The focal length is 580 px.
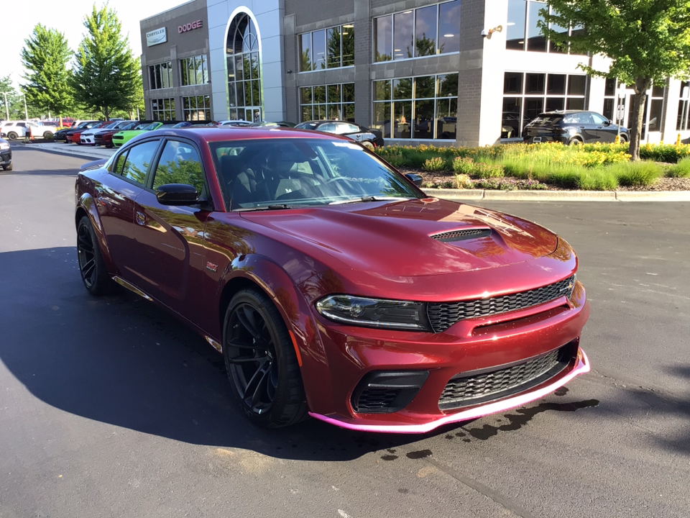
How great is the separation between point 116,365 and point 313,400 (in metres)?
2.00

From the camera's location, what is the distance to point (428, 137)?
27.1m

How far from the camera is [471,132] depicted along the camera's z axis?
81.8 ft

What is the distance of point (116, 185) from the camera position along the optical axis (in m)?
5.10

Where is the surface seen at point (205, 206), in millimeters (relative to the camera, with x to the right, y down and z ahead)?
(-893, -339, 3734)

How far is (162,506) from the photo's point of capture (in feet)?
8.62

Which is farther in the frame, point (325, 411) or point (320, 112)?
point (320, 112)

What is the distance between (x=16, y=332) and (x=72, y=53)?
68.0 m

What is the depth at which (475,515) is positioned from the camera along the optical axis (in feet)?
8.33

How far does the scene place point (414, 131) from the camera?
2759 centimetres

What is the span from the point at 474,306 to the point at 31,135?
61.3 metres

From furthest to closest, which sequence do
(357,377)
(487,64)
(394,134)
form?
(394,134), (487,64), (357,377)

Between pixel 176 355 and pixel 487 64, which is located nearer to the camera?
pixel 176 355

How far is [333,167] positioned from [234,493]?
7.85 ft

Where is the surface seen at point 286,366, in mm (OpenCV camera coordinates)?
(-292, 535, 2898)

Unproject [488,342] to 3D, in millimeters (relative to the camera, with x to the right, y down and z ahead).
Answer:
(661, 383, 2682)

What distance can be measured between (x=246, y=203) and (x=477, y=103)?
73.2ft

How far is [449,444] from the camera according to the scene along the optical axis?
3.12 metres

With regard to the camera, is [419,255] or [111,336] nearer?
[419,255]

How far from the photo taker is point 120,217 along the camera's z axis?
16.0ft

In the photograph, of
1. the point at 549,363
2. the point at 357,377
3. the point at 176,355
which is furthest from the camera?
the point at 176,355

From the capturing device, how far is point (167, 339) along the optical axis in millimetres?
4656

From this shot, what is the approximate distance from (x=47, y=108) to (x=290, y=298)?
68.4 m
